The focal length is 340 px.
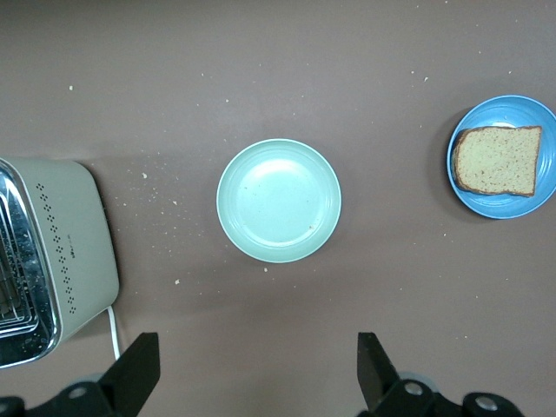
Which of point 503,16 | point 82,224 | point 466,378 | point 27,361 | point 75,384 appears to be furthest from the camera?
point 466,378

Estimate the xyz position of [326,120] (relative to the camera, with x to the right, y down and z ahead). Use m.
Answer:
(0.074, -0.150, 0.549)

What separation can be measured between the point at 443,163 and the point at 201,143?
1.327 ft

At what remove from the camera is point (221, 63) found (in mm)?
534

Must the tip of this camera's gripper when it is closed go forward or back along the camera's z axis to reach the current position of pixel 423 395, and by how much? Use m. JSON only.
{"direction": "back", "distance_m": 0.064}

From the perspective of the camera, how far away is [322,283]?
0.578 meters

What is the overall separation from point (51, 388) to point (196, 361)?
0.255 meters

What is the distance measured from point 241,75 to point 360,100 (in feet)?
0.649

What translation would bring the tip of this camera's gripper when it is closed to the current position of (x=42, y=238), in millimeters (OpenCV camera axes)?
(-267, -32, 223)

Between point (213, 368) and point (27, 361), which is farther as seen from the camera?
point (213, 368)

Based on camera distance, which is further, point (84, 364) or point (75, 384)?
point (84, 364)

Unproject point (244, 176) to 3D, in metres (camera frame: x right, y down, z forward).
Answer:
(-0.059, -0.058, 0.548)

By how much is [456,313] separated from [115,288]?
22.92 inches

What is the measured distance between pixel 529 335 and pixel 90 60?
2.891ft

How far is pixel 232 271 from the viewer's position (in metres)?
0.571

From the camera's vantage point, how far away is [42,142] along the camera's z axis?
21.17 inches

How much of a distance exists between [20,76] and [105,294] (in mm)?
368

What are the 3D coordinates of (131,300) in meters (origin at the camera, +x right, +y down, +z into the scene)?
(-0.254, 0.150, 0.570)

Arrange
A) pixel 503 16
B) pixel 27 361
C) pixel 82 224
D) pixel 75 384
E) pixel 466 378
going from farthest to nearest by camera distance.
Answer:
1. pixel 466 378
2. pixel 503 16
3. pixel 82 224
4. pixel 27 361
5. pixel 75 384

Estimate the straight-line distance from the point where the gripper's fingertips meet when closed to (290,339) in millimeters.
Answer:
452

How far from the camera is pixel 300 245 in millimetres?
558

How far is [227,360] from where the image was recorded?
587 mm

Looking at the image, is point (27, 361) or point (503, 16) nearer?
point (27, 361)

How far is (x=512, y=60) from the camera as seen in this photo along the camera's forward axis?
1.801 ft

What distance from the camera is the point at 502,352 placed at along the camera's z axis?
1.973ft

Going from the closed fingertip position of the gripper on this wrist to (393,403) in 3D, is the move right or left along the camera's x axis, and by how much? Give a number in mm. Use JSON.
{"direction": "right", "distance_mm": 43}

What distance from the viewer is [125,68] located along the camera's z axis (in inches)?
20.84
